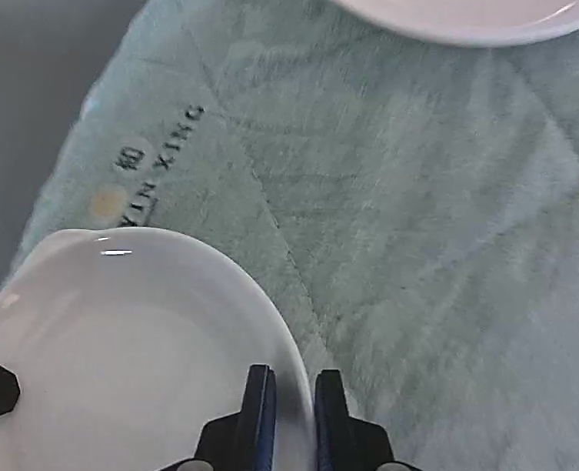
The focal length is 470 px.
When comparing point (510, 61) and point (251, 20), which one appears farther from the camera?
point (251, 20)

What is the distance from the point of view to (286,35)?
0.632ft

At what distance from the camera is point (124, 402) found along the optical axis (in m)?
0.135

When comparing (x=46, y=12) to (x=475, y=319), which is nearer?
(x=475, y=319)

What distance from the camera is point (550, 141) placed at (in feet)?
0.470

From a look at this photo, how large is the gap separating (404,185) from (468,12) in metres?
0.084

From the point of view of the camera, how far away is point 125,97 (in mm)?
209

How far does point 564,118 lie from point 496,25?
4.8 cm

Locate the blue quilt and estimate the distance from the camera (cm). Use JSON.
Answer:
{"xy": [520, 261], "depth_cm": 13.5}

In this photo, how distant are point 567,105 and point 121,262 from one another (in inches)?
6.44

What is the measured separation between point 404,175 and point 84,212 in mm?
136

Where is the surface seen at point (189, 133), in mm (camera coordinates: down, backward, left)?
(-42, -190, 41)

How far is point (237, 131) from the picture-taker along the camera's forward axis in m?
0.183

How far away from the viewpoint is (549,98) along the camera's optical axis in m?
0.148

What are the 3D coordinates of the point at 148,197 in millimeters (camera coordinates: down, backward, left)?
(-16, -187, 58)

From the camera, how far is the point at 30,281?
15.1 cm

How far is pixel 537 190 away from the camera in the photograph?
14.0 centimetres
